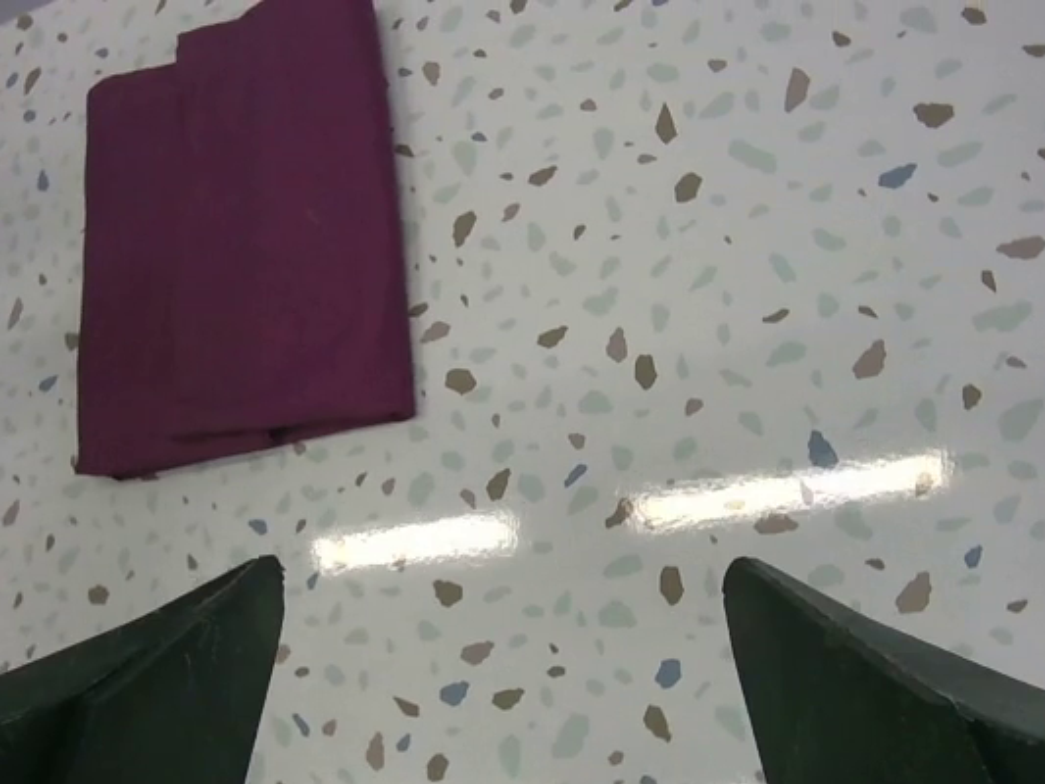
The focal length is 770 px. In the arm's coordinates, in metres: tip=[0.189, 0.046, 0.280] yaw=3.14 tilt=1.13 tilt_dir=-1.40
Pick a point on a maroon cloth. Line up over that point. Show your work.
Maroon cloth: pixel (244, 318)
Spot straight below the gripper: (690, 624)
Offset right in the picture ~ -0.273 m
Offset up in the picture ~ 0.202 m
Picture right, in the arm's axes = (cos(yaw), sin(yaw)) = (cos(3.14), sin(3.14)) = (-1.000, 0.002)
Picture up, in the arm's axes = (-sin(yaw), cos(yaw)) = (-0.002, -1.000)
Move = offset right * picture right + offset up * picture up = -0.273 * (-1.000, 0.002) + 0.202 * (-0.002, -1.000) = (0.273, -0.203) m
New position = tip + move = (0.189, 0.046) + (0.273, -0.203) = (0.462, -0.157) m
Distance to move = sqrt(0.273**2 + (-0.203)**2) = 0.340 m
Lined up to begin with (within 0.02 m)? 0.340 >= 0.02, so no
